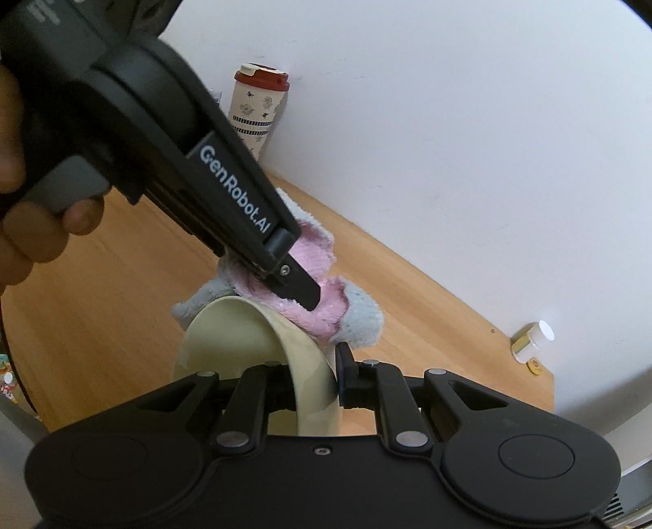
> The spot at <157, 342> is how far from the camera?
238 mm
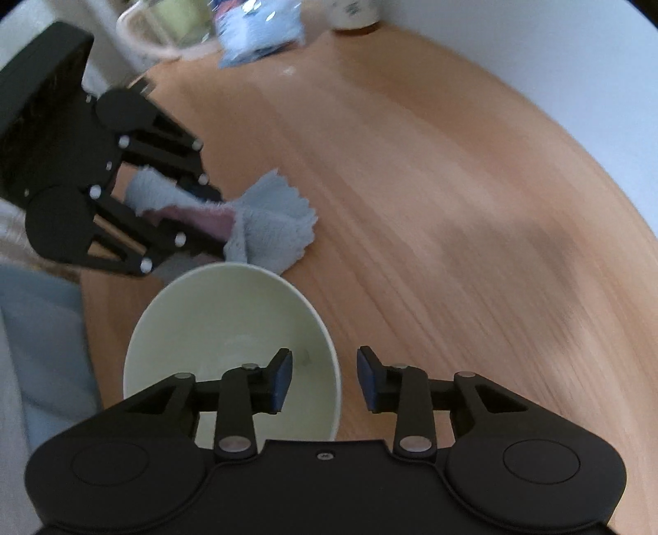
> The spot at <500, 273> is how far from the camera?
146 mm
